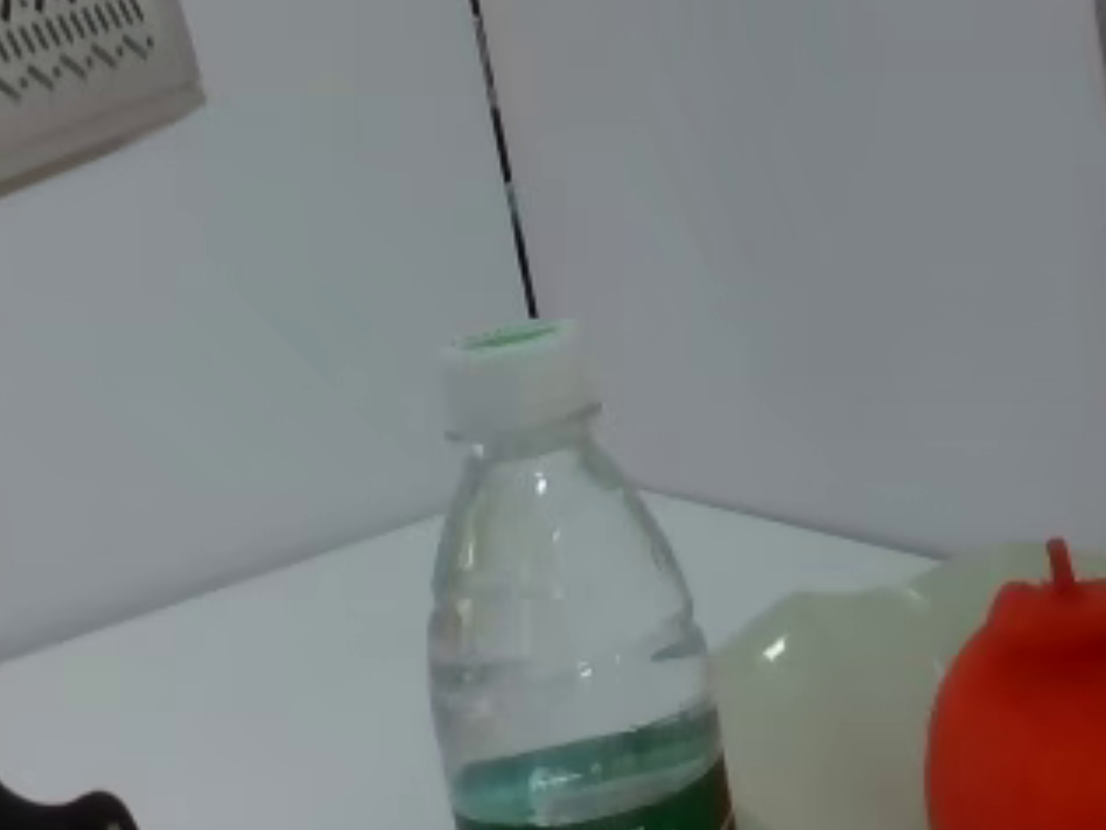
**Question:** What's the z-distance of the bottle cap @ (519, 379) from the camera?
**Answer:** 430 mm

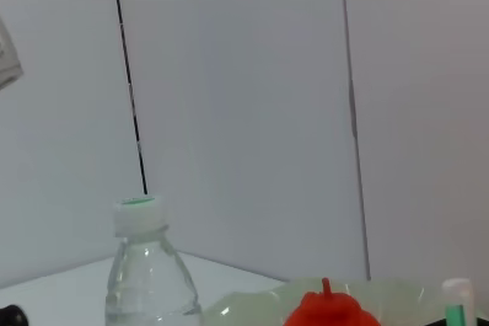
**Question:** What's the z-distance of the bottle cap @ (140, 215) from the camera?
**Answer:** 431 mm

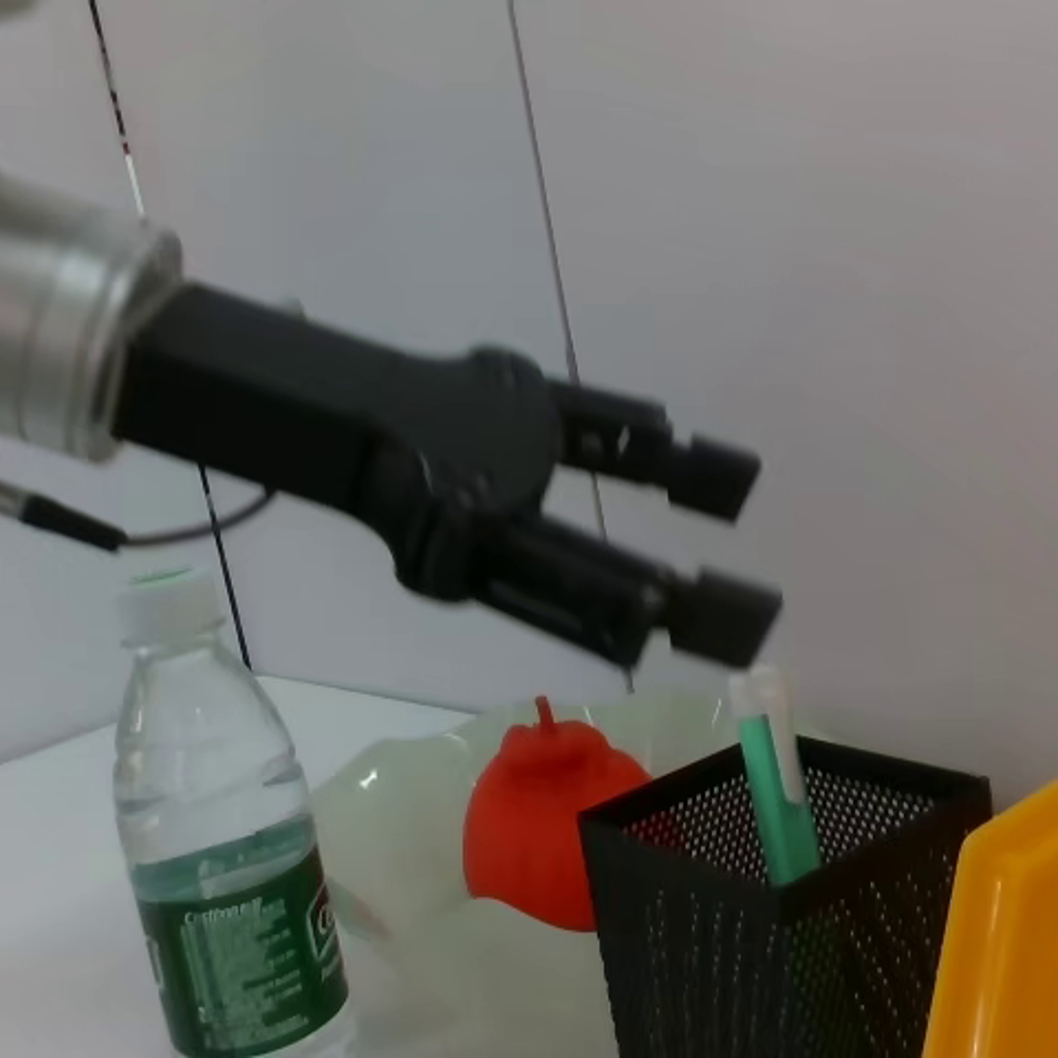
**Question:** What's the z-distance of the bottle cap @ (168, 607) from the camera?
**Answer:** 403 mm

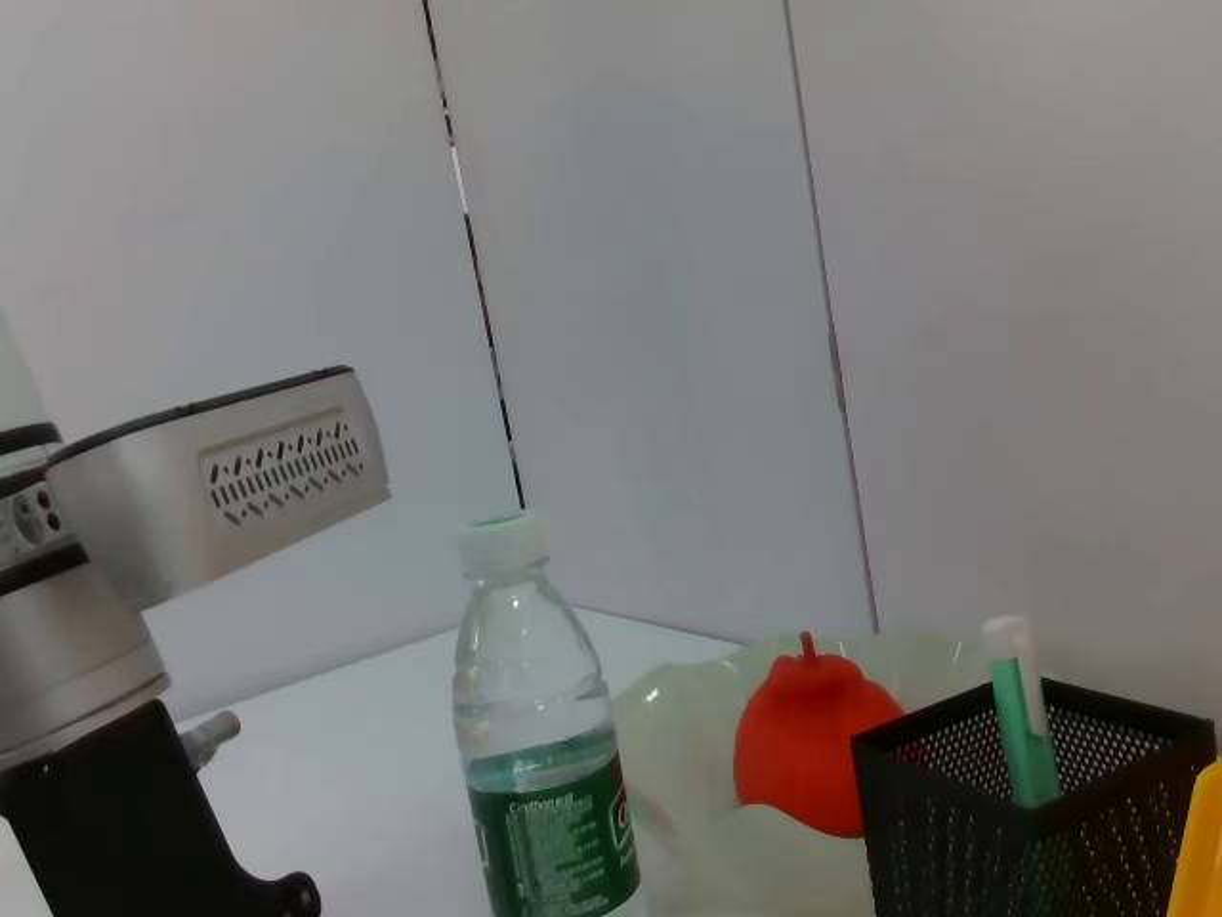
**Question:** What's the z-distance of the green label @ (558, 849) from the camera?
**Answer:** 419 mm

